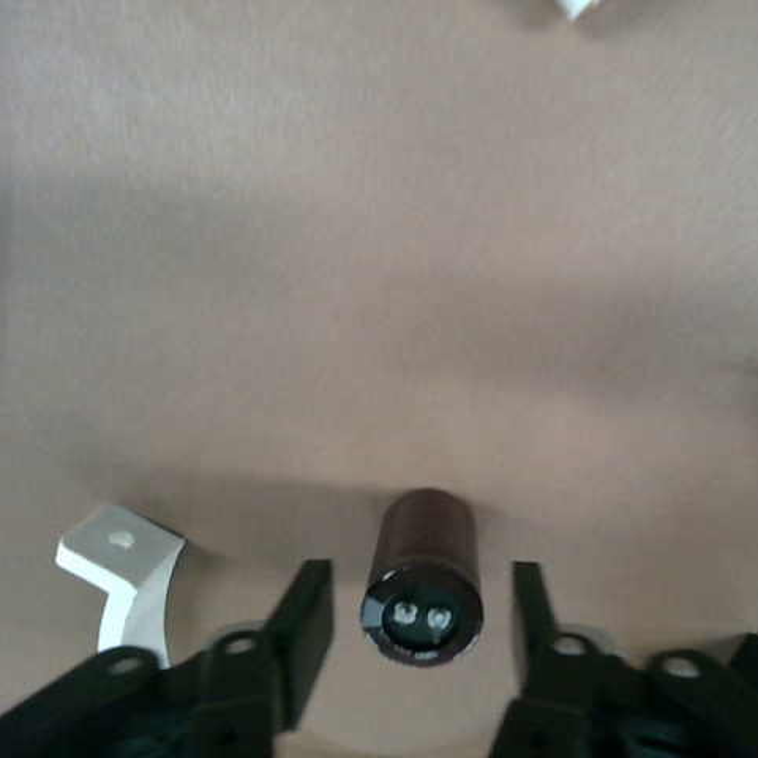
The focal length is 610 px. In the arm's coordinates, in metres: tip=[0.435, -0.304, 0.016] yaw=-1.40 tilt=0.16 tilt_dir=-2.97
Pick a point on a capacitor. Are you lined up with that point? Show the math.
Capacitor: pixel (424, 616)
Spot straight below the gripper: (419, 617)
Error right in the picture ≈ 0.002 m
Error up in the picture ≈ 0.011 m
Picture right, in the arm's axes = (cos(yaw), sin(yaw)) = (cos(-1.40), sin(-1.40)) = (0.170, -0.985)
Picture up, in the arm's axes = (-sin(yaw), cos(yaw)) = (0.985, 0.170)
Move = error right × picture right + error up × picture up = 0.002 × (0.170, -0.985) + 0.011 × (0.985, 0.170) = (0.011, 0.000) m
Goal = tip + move = (0.435, -0.304) + (0.011, 0.000) = (0.446, -0.304) m
Distance to move = √(0.011² + 0.000²) = 0.011 m
Lined up (within 0.02 m)? 0.011 < 0.02, so yes
